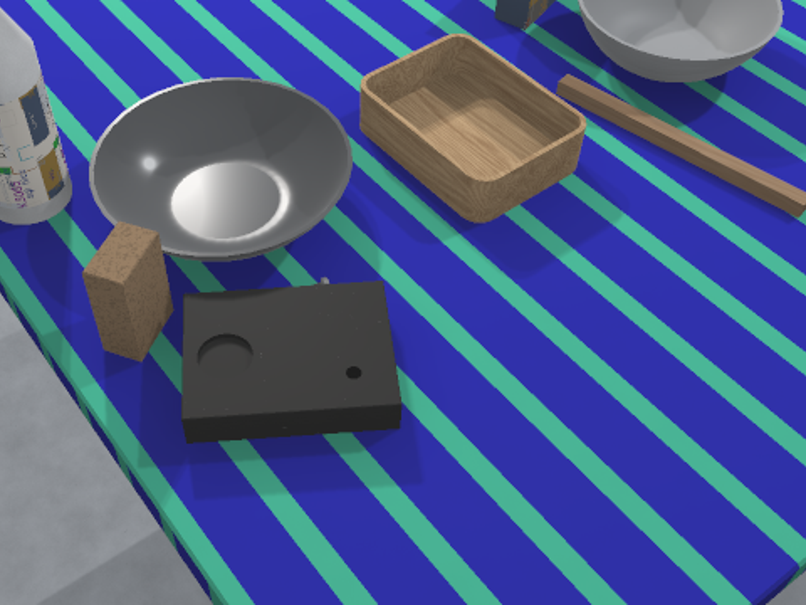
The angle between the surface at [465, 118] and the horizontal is 0 degrees.
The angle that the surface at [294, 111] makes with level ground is 55 degrees.
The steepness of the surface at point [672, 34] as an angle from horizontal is 1 degree.
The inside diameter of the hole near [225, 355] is 3.2 centimetres.
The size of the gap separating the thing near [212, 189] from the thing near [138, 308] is 1.2 centimetres.
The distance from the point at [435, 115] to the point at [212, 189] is 17.4 centimetres.
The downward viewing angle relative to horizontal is 50 degrees.
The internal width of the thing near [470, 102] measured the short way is 9.4 centimetres.
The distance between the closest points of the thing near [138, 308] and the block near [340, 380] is 1.1 centimetres.
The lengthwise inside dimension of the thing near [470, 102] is 12.7 centimetres.
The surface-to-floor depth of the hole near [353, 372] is 1.1 centimetres.
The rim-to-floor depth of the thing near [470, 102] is 3.4 centimetres.
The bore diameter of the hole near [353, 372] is 0.9 centimetres.
